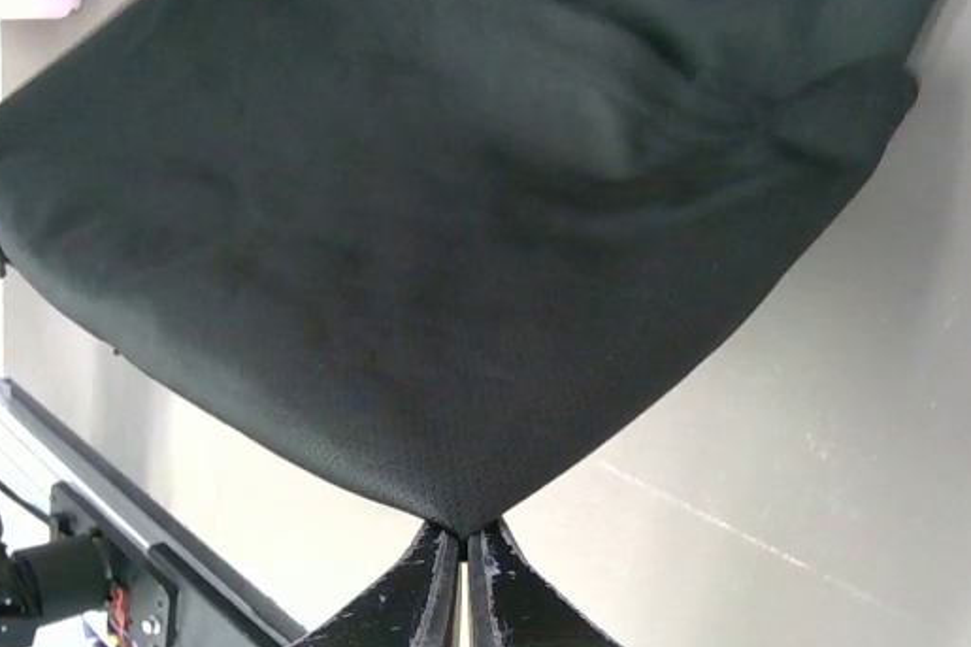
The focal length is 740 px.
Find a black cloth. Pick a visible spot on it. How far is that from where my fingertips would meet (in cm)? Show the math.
Where the fingertips would meet: pixel (465, 516), depth: about 14.9 cm
Black cloth: pixel (419, 212), depth: about 21.4 cm
Forward = object depth - fingertip depth = 21.4 - 14.9 = 6.5 cm
Right of the fingertips: about -1.5 cm
Down from the fingertips: about -7.9 cm
Straight-line distance = sqrt(forward^2 + right^2 + down^2) = sqrt(6.5^2 + (-1.5)^2 + (-7.9)^2) = 10.3 cm
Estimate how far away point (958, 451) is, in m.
0.22
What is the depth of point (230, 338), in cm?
17.4
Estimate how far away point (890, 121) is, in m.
0.22
